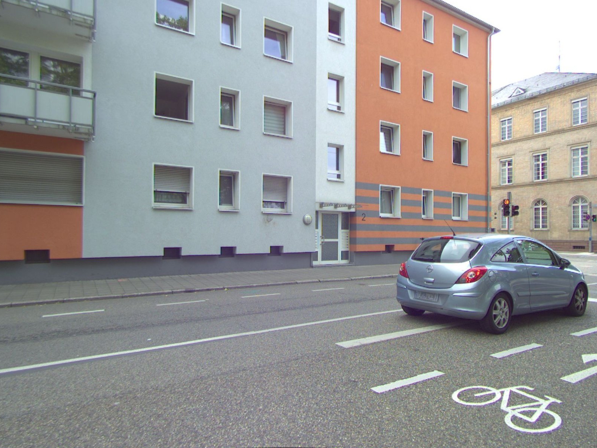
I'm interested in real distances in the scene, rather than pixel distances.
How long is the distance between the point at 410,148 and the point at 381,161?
2.02 m

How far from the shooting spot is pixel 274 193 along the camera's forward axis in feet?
45.5

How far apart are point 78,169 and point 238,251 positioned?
5.43m

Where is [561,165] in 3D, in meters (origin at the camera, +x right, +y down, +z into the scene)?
(22.75, -4.80, 32.51)

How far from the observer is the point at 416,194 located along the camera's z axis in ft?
58.0

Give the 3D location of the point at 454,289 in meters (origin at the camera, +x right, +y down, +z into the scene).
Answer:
(2.24, 0.91, 5.35)

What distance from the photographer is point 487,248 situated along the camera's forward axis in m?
5.69

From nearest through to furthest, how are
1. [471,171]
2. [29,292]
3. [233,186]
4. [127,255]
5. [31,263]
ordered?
1. [29,292]
2. [31,263]
3. [127,255]
4. [233,186]
5. [471,171]

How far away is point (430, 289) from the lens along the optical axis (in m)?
5.65

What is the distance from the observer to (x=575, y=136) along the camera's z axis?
3175cm

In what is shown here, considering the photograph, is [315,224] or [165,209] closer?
[165,209]

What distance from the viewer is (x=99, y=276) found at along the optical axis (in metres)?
10.5

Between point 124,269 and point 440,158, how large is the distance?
15.2 meters

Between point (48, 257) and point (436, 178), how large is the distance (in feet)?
54.1

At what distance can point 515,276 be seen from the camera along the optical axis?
570 cm

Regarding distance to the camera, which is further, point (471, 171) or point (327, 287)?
point (471, 171)

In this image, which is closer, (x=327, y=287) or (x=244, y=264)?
(x=327, y=287)

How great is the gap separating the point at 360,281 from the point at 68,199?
28.8ft

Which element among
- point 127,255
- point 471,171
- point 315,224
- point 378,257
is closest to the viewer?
point 127,255

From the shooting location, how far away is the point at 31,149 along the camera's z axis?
957cm

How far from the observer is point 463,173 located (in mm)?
19590

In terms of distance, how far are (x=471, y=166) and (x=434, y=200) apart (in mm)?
3585

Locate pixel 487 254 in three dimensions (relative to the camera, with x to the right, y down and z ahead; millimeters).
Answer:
(2811, 433, 5554)
